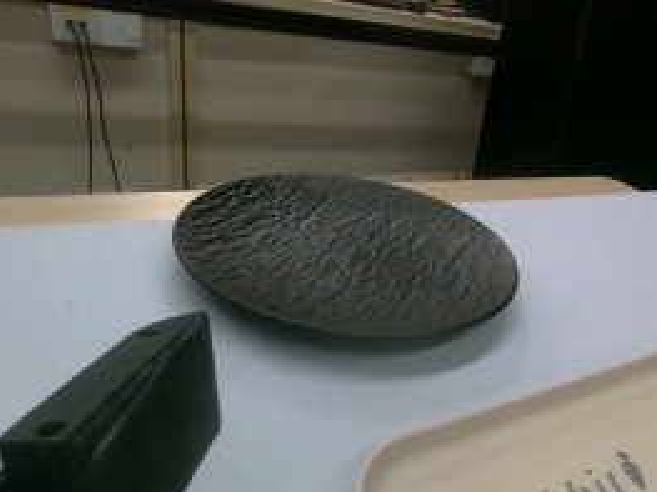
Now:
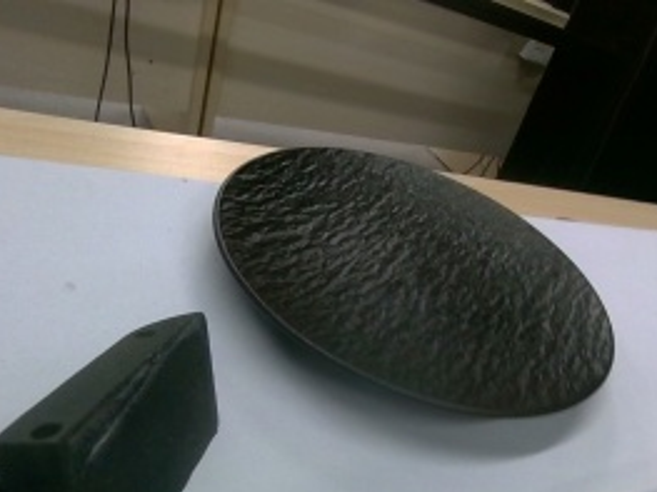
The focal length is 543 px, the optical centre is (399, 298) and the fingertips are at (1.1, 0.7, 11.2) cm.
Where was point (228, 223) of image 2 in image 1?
[185, 241]
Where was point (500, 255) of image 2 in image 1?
[425, 233]
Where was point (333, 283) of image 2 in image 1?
[277, 272]
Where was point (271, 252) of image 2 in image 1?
[223, 256]
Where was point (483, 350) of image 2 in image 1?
[405, 302]
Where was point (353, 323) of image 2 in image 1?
[292, 296]
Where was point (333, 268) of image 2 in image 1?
[277, 262]
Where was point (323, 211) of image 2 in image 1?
[268, 223]
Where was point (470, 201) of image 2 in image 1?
[397, 197]
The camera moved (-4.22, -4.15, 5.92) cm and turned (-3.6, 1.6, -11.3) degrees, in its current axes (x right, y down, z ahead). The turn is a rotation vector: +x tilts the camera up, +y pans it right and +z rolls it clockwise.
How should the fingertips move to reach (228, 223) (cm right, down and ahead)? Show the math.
In image 1: (185, 241)
Lens distortion: small
Without the rotation = (185, 241) rotated by (3.6, -1.6, 11.3) degrees = (184, 162)
Parallax in y = 162 - 223 = -61 px
Pixels from centre = 162 - 298 = -136 px
Depth = (focal length * move down - pixels from centre * move ahead) / parallax = (543 * (-4.15) - (-136) * 5.92) / (-61) = (-2253.45 - (-805.12)) / (-61) = -1448.33 / (-61) = 23.7 cm
Right of the camera = (x - centre x) * depth / focal length = (228 - 399) * 23.7 / 543 = -7.5 cm
Down from the camera = (y - centre y) * depth / focal length = (223 - 298) * 23.7 / 543 = -3.3 cm
From the fingertips = (right, down, depth) - fingertips = (-7.5, -3.3, 23.7) - (1.1, 0.7, 11.2) = (-8.6, -4.0, 12.5) cm
Between the fingers? no
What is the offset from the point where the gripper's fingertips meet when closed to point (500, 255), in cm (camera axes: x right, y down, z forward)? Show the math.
In image 1: (425, 233)
Lens distortion: small
Without the rotation = (425, 233) rotated by (3.6, -1.6, 11.3) degrees = (426, 203)
Parallax in x = 426 - 500 = -74 px
Pixels from centre = 426 - 399 = 27 px
Depth = (focal length * move right - pixels from centre * move ahead) / parallax = (543 * (-4.22) - 27 * 5.92) / (-74) = (-2291.46 - 159.84) / (-74) = -2451.3 / (-74) = 33.1 cm
Right of the camera = (x - centre x) * depth / focal length = (500 - 399) * 33.1 / 543 = 6.2 cm
Down from the camera = (y - centre y) * depth / focal length = (255 - 298) * 33.1 / 543 = -2.6 cm
From the fingertips = (right, down, depth) - fingertips = (6.2, -2.6, 33.1) - (1.1, 0.7, 11.2) = (5.1, -3.3, 21.9) cm
Between the fingers? no
